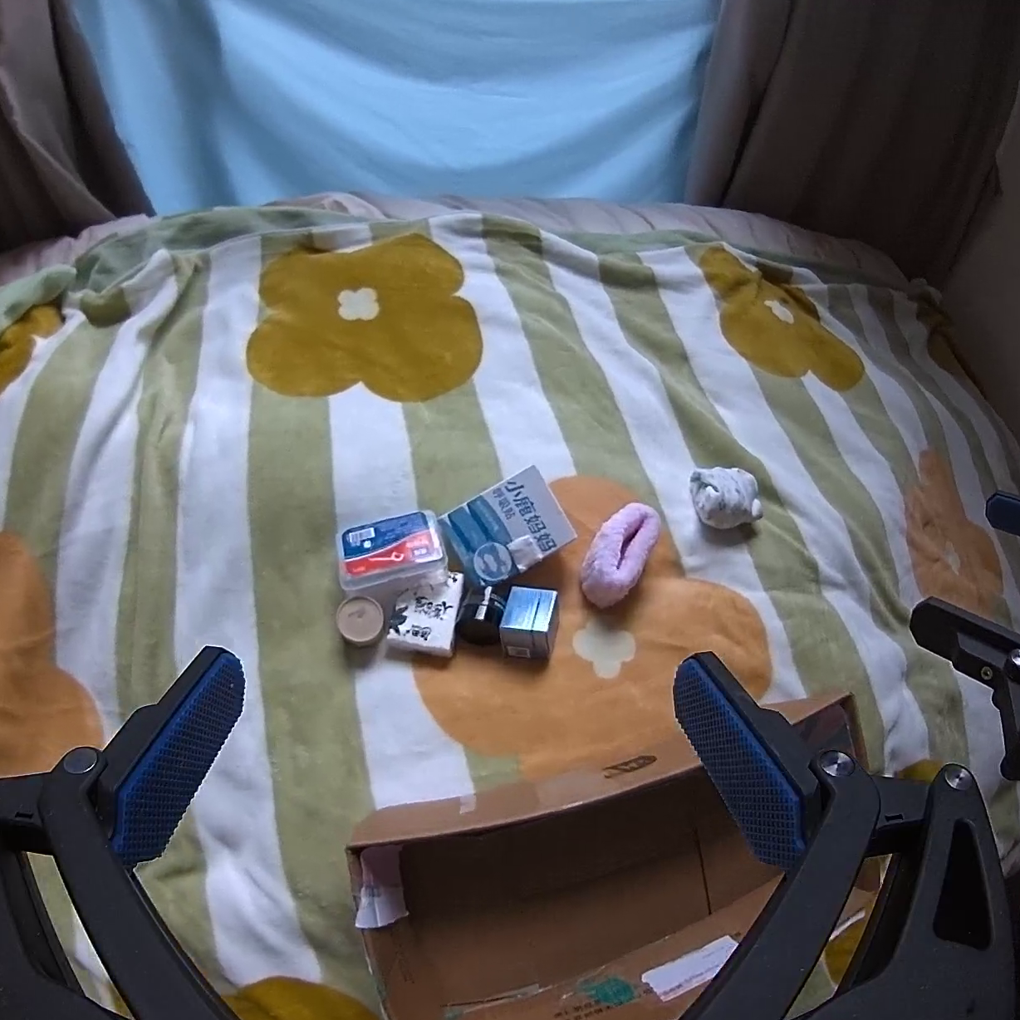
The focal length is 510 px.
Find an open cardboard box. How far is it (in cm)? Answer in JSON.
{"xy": [628, 863], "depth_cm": 28.1}
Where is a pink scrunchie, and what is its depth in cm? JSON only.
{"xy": [619, 553], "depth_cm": 37.2}
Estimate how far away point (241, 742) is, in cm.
31.0
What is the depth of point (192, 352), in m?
0.457
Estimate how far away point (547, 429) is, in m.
0.463
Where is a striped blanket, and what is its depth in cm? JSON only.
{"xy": [212, 464], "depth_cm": 40.4}
